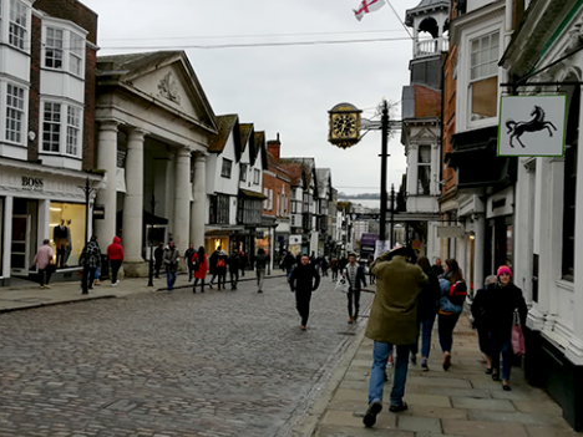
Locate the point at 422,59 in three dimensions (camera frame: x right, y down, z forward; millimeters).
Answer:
(7717, -9382, 38015)

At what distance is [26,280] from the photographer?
876 inches

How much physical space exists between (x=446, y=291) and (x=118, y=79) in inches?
798

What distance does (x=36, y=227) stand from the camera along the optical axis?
899 inches

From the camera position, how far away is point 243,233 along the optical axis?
4636 centimetres

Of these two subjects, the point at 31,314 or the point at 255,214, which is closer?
the point at 31,314

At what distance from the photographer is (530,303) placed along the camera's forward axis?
1031 centimetres

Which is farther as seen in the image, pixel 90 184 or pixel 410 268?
pixel 90 184

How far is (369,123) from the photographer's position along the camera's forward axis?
57.1 ft

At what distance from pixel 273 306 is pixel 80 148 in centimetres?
1125

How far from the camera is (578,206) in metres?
6.98

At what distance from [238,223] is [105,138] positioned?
19920 mm

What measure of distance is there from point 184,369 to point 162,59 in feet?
78.1

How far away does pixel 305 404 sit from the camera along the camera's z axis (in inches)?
287

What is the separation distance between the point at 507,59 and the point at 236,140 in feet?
112

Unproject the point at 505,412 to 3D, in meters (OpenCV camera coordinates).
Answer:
(2.29, 2.09, 6.98)

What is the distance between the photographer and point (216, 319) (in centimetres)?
1471

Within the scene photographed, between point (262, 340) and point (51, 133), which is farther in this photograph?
point (51, 133)

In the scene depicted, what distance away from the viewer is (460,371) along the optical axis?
9416mm

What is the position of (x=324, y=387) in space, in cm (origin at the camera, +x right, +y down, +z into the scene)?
(42, 214, 812)

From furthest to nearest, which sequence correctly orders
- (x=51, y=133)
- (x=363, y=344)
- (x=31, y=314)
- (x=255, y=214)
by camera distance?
(x=255, y=214) → (x=51, y=133) → (x=31, y=314) → (x=363, y=344)

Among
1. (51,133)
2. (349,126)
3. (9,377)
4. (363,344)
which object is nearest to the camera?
(9,377)

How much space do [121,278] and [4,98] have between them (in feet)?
33.2
